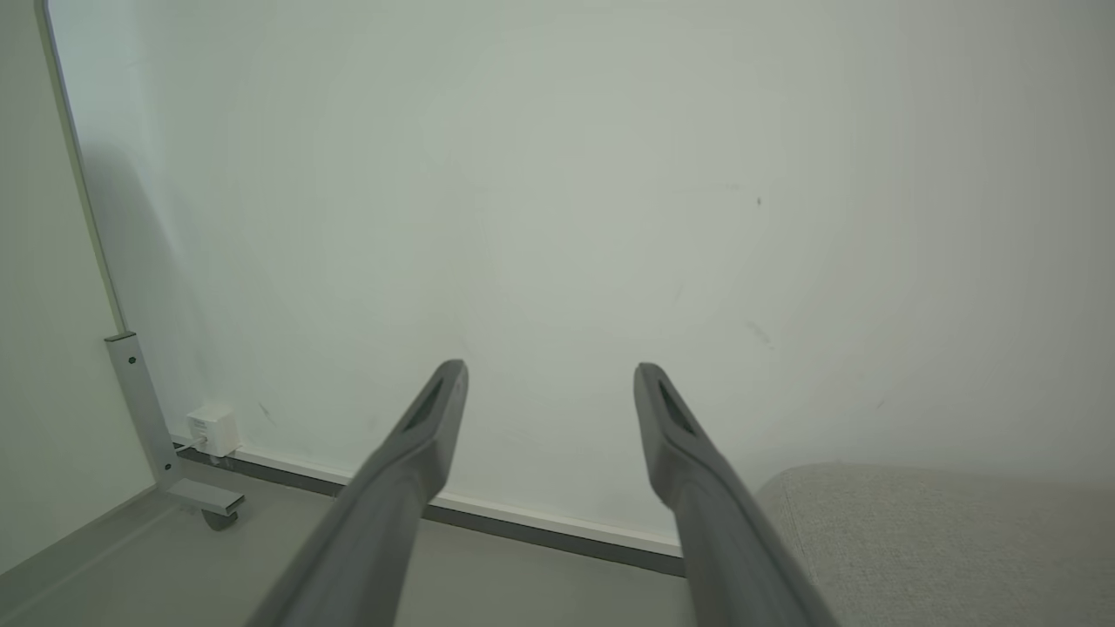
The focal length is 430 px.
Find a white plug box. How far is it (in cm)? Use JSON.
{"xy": [211, 421], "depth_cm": 88.1}
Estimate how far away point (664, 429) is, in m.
0.088
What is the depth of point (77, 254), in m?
0.661
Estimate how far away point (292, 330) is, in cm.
78.8
